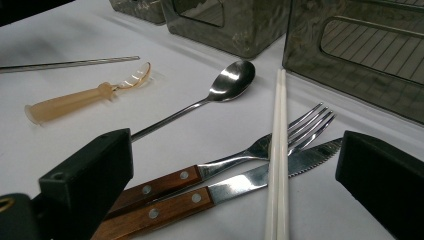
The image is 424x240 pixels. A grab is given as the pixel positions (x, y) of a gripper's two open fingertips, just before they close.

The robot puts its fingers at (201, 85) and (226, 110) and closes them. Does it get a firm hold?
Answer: No

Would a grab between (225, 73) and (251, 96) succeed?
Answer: Yes

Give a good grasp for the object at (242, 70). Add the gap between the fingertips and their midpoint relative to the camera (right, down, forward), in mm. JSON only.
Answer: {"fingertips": [[216, 74], [260, 91]], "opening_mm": 51, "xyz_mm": [25, -36, 210]}

